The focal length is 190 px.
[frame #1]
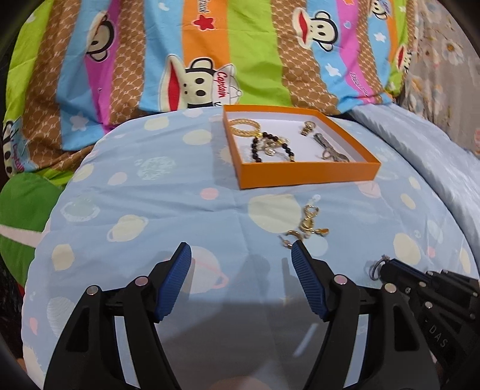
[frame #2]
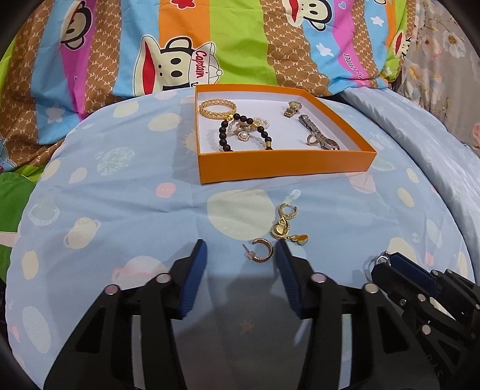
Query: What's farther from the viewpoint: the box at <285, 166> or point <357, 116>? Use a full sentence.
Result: Between the box at <285, 166> and point <357, 116>, the more distant from the lens is point <357, 116>.
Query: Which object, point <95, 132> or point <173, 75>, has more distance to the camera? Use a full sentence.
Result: In terms of distance to the camera, between point <95, 132> and point <173, 75> the larger belongs to point <173, 75>.
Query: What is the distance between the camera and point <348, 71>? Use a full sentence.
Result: Point <348, 71> has a depth from the camera of 0.41 metres.
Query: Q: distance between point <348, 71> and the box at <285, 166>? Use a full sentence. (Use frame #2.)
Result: The box at <285, 166> lies at a distance from point <348, 71> of about 0.54 metres.
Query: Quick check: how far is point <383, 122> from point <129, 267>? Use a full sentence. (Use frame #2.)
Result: As the crow flies, point <383, 122> to point <129, 267> is 0.51 metres.
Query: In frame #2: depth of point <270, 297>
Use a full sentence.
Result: The distance between the lens and point <270, 297> is 0.11 metres.
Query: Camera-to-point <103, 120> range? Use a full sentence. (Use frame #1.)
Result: The estimated depth of point <103, 120> from the camera is 0.39 metres.
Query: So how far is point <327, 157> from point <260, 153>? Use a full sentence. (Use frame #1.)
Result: The actual distance between point <327, 157> and point <260, 153> is close to 0.11 metres.
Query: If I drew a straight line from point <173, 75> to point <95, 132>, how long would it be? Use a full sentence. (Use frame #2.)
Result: The Euclidean distance from point <173, 75> to point <95, 132> measures 0.22 metres.
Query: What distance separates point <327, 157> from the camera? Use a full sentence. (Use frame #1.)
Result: Point <327, 157> lies at roughly 0.26 metres from the camera.
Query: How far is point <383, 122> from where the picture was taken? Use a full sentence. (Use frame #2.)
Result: The range from the camera to point <383, 122> is 0.30 metres.
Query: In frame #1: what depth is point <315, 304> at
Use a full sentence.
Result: Seen from the camera, point <315, 304> lies at a depth of 0.07 metres.
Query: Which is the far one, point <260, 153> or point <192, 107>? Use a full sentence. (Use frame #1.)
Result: Of point <260, 153> and point <192, 107>, the camera is farther from point <192, 107>.
